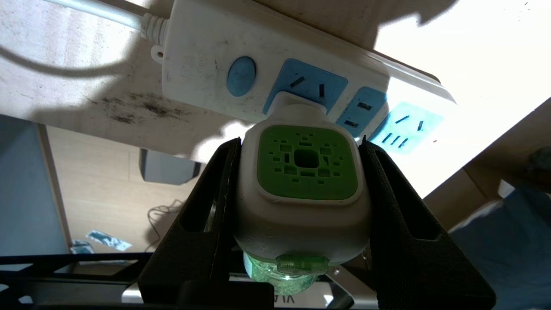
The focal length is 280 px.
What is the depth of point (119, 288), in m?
0.33
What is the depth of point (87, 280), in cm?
32.3
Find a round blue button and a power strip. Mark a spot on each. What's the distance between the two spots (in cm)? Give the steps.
Round blue button: at (240, 75), depth ~ 13.8 cm
Power strip: at (207, 47), depth ~ 13.0 cm
Gap in the image plane ~ 1.8 cm
Depth gap = 13.8 - 13.0 = 0.8 cm
Total distance = sqrt(gap in the image plane**2 + depth gap**2) = sqrt(1.8**2 + 0.8**2) = 2.0 cm
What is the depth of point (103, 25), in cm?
14.3
